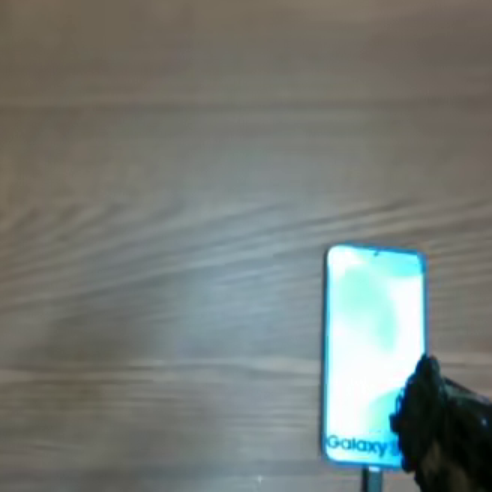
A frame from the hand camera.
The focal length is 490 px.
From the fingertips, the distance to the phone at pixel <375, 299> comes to 12.4 inches.
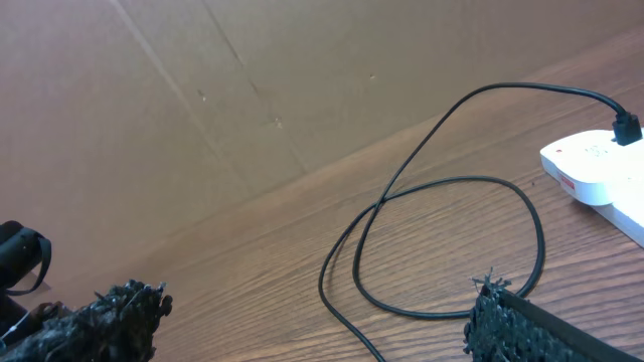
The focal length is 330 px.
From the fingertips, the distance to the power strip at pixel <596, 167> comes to 10.6 inches.
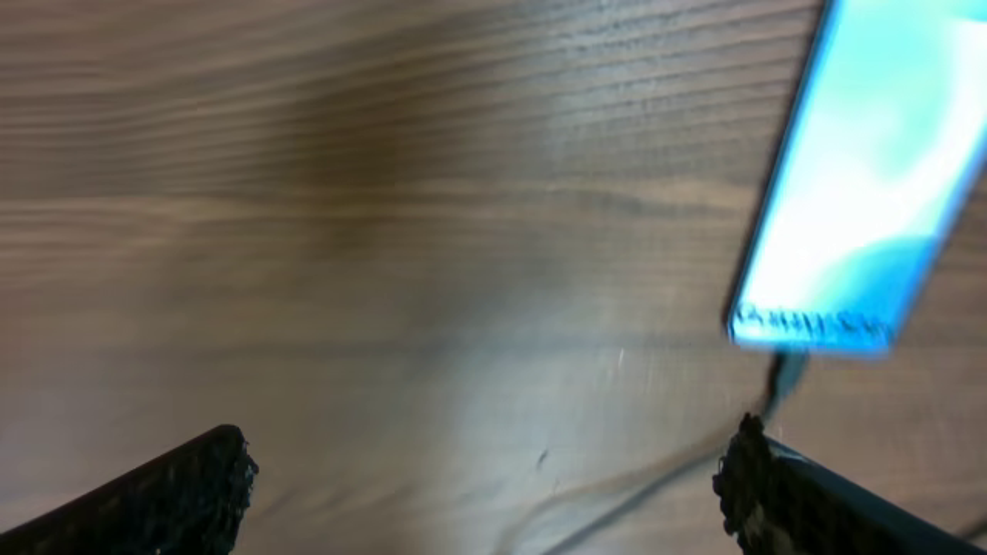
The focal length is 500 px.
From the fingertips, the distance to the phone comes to 7.8 inches.
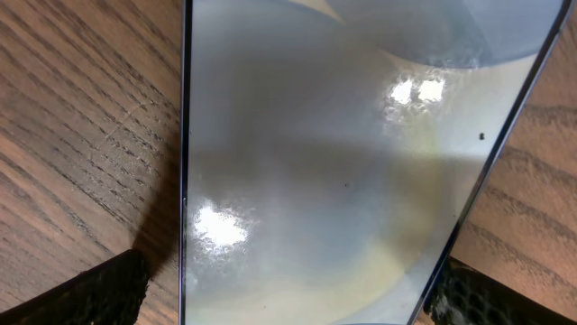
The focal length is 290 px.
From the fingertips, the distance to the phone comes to 2.2 inches.
